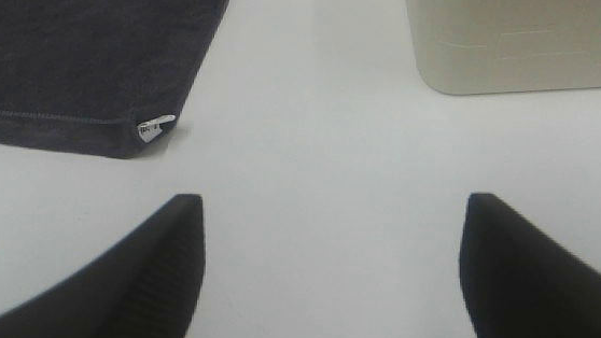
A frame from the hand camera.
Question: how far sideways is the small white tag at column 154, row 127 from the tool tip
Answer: left: 136 mm

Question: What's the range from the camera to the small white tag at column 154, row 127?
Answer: around 434 mm

